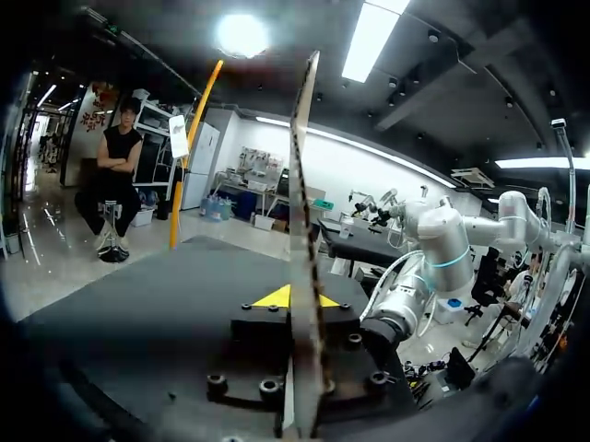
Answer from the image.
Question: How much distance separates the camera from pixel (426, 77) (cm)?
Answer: 170.8 centimetres, roughly.

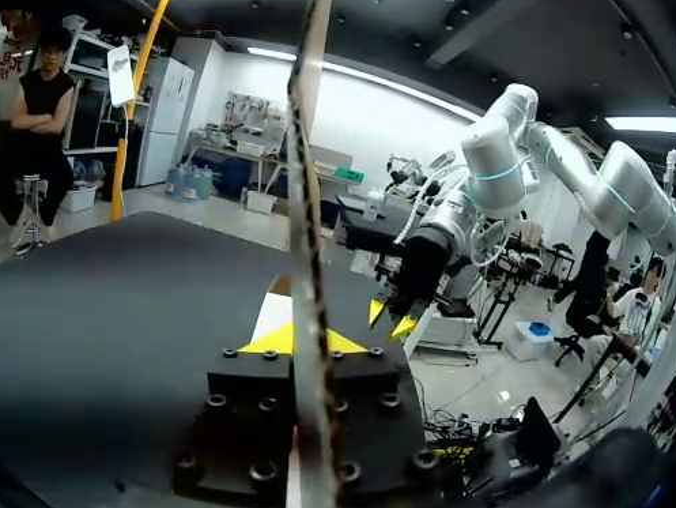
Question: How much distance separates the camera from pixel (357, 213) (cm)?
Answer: 158.2 centimetres, roughly.

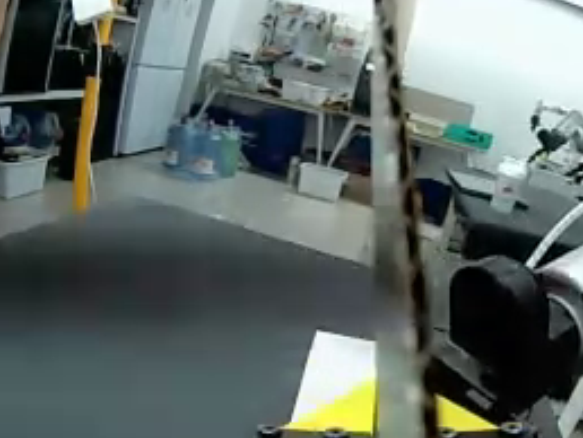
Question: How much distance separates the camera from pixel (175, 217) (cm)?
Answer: 75.9 centimetres, roughly.

